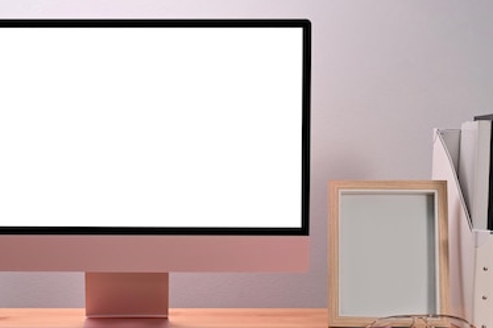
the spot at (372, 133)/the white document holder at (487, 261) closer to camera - The white document holder at (487, 261).
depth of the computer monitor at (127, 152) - 1.74 metres.
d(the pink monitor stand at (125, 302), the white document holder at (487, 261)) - 0.52 metres.
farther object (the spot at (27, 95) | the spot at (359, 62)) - The spot at (359, 62).
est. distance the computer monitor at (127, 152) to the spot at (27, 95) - 0.16 metres.
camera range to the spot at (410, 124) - 2.01 metres.
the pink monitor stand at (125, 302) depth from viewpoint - 1.82 metres.
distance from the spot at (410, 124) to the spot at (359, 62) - 0.13 metres.
